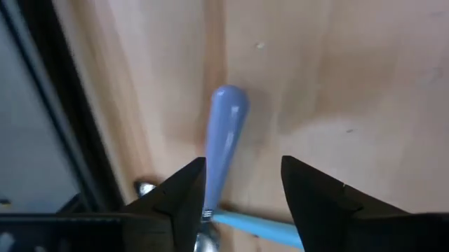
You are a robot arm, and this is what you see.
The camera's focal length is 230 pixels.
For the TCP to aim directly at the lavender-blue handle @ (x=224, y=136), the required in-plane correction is 0.4 inches to the left and 0.6 inches up.
